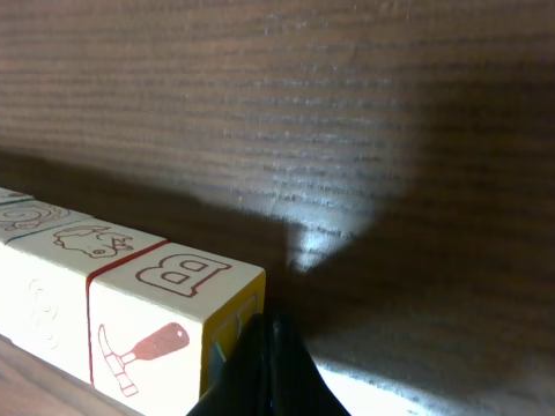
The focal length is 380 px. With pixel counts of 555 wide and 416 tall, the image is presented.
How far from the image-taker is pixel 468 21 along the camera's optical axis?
6.8cm

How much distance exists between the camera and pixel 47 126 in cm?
11.7

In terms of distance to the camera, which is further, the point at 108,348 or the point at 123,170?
the point at 123,170

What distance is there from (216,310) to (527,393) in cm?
6.4

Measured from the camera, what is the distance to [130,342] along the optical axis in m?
0.080

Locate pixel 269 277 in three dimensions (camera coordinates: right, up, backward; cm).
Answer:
(-0.2, -1.8, -9.5)

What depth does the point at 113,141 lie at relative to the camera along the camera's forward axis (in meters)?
0.107

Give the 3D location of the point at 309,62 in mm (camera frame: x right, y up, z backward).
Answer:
(7, 31, -80)

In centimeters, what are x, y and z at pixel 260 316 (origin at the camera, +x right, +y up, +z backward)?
(-0.4, -2.6, -9.1)

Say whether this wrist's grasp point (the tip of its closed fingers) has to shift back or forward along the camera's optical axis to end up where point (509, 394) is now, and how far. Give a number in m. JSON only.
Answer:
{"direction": "back", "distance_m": 0.017}

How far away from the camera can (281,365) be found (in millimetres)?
66

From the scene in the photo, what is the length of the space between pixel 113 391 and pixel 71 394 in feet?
0.249

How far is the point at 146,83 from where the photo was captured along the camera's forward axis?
98 millimetres

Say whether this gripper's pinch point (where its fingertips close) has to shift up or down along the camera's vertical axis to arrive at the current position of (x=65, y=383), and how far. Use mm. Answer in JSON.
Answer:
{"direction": "down", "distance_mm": 34}

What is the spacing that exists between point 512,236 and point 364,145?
3.3cm

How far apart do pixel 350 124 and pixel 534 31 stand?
1.34 inches

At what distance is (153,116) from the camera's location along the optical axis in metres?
0.099

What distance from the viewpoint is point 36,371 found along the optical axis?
0.491ft

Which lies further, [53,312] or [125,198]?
[125,198]

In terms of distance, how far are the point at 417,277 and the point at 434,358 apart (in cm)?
1.9

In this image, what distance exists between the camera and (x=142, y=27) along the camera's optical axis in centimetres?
9.5

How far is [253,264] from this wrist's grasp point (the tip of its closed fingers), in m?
0.020

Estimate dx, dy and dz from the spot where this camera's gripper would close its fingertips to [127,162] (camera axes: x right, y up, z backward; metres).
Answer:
(-0.039, 0.048, -0.011)
